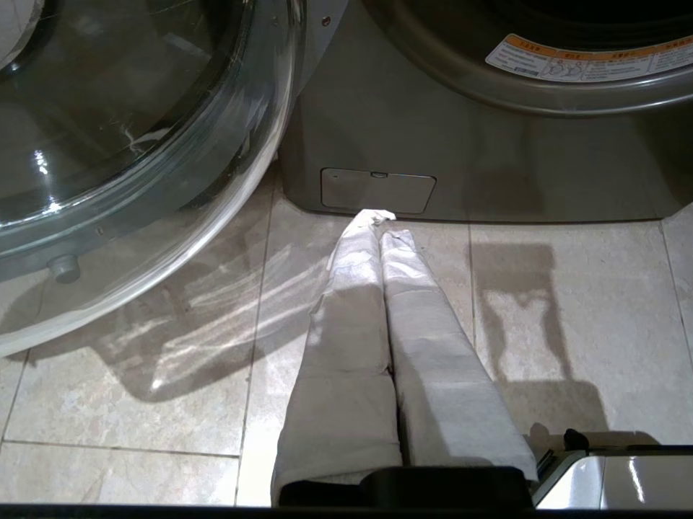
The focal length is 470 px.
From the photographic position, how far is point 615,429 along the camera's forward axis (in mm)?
664

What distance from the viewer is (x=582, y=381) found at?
68.9 centimetres

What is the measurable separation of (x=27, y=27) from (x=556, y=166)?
0.61 meters

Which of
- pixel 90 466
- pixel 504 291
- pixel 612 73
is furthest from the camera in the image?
pixel 504 291

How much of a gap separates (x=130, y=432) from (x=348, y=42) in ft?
1.88

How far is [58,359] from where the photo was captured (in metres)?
0.67

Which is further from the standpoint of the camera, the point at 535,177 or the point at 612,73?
the point at 535,177

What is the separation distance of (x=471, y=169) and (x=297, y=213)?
29.4 cm

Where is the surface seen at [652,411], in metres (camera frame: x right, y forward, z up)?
(0.442, 0.675, -0.220)

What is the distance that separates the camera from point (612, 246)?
0.78m

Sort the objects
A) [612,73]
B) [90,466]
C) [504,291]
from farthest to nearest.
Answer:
1. [504,291]
2. [90,466]
3. [612,73]

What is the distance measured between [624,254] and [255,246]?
603 mm

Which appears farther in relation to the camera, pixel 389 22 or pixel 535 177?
pixel 535 177

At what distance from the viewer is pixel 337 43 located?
0.44 m

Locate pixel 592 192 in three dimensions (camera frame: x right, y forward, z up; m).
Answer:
(0.358, 0.689, 0.098)

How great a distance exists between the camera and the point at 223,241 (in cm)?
75.6

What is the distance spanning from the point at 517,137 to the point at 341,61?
0.24 m

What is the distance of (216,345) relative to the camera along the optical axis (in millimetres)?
687

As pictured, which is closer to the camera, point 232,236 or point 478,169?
point 478,169

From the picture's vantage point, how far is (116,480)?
610 millimetres

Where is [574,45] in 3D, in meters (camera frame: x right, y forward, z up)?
(0.232, 0.479, 0.218)

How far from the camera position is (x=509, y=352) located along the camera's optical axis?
2.304 ft

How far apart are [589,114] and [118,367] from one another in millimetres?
697
